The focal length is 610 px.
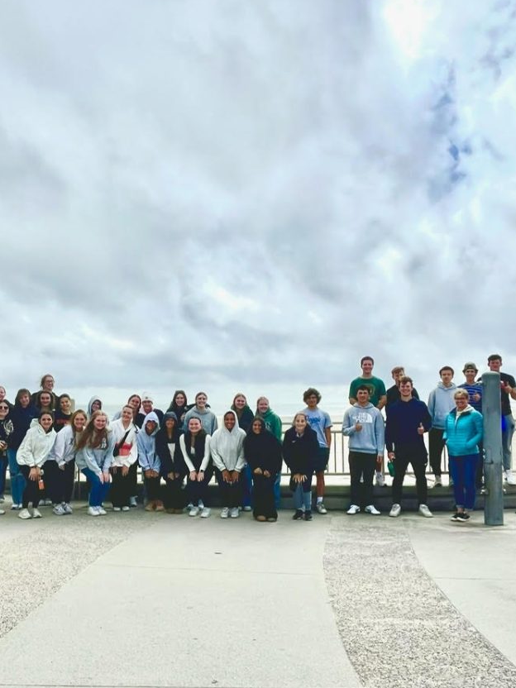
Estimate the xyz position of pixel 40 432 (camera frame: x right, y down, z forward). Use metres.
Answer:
(-3.20, 1.31, 8.67)

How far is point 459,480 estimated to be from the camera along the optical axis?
886cm

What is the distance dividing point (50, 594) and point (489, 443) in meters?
6.32

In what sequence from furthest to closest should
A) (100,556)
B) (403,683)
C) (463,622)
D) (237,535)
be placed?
(237,535)
(100,556)
(463,622)
(403,683)

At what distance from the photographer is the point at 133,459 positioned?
29.9 ft

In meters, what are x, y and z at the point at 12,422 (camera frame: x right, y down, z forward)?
(-3.68, 1.19, 8.84)

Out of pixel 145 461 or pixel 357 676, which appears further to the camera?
pixel 145 461

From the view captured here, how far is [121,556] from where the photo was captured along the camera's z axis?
619 cm

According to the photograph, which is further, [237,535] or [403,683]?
[237,535]

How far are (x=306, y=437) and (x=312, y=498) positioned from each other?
1.30 m

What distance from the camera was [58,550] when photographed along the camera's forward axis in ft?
21.0

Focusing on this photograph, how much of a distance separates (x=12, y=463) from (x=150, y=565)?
13.1 feet

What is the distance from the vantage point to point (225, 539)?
7.26 metres

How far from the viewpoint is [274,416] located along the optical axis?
9.22m

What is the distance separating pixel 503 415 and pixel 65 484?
6.98 metres

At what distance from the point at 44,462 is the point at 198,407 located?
8.14 feet

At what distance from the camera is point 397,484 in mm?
9059

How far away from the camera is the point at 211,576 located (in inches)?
219

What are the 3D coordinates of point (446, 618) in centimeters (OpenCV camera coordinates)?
(143, 210, 455)

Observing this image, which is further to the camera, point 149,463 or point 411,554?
point 149,463

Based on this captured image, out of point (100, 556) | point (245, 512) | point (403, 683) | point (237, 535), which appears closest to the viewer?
point (403, 683)

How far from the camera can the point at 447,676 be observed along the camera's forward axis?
3.50 metres

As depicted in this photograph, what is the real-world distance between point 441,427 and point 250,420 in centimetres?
303
